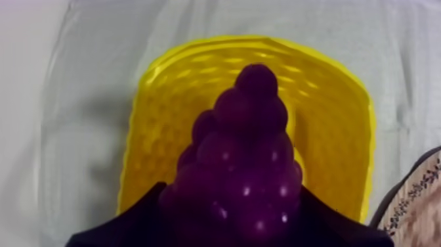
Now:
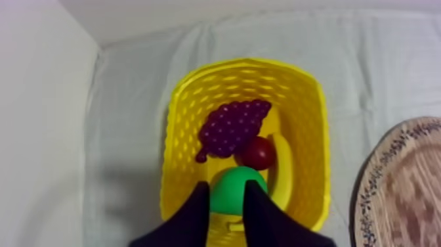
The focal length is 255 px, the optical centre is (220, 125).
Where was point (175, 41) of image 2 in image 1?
out of view
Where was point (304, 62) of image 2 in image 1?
[335, 47]
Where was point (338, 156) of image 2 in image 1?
hidden
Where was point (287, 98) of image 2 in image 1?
[311, 99]
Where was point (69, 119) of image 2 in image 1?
[23, 90]
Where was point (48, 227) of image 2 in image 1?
out of view
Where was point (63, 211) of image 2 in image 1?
[15, 207]
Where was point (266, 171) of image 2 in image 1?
hidden
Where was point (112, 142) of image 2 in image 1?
[73, 122]
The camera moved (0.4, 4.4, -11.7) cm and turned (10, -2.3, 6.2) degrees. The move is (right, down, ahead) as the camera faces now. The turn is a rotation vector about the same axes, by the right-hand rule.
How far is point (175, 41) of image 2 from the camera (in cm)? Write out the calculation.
Match in image 1: out of view, so can't triangulate
Depth by eye ≈ 49.2 cm
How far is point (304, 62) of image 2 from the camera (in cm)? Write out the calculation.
Match in image 1: (335, 47)
Lens distortion: too large to triangulate
Depth by eye ≈ 41.8 cm
